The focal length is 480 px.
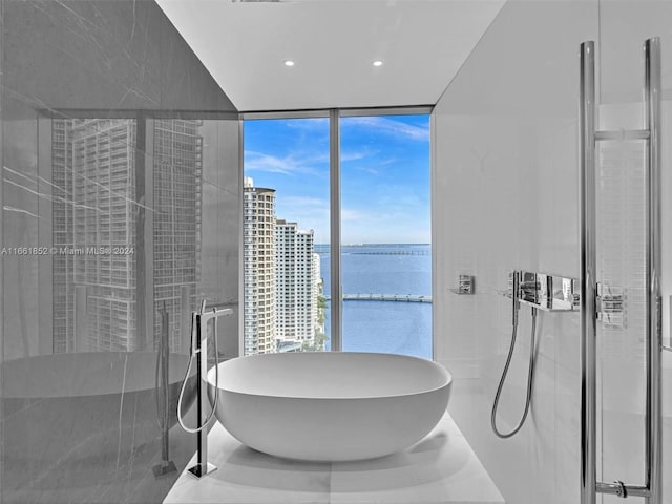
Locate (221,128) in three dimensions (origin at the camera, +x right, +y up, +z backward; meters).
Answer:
(-0.84, 0.90, -3.54)

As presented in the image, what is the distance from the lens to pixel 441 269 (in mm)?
3873

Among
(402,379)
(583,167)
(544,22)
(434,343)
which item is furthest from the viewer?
(434,343)

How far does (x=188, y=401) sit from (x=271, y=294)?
1639 millimetres

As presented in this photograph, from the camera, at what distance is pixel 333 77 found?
11.2ft

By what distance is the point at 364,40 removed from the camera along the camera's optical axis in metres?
2.84

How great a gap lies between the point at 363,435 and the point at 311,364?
114cm

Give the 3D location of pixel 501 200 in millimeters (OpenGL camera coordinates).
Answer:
(835, 263, -2445)

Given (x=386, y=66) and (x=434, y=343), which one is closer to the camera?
(x=386, y=66)

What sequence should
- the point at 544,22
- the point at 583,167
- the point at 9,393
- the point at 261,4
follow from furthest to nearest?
the point at 261,4
the point at 544,22
the point at 9,393
the point at 583,167

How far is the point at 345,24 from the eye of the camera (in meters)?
2.65

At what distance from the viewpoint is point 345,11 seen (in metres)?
2.50

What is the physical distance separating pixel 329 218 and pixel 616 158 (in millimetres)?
3003

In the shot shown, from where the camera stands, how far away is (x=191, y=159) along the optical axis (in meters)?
2.83

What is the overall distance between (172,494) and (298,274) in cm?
216

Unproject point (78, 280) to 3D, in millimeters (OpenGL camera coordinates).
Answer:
(-884, -99, -1660)

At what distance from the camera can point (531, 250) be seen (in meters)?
2.06

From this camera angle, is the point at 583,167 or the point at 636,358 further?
the point at 636,358

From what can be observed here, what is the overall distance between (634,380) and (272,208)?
11.2 ft

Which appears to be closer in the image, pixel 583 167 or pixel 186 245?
pixel 583 167

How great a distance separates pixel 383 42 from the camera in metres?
2.87

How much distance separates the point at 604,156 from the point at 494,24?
4.64 ft

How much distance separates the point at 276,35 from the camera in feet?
9.07
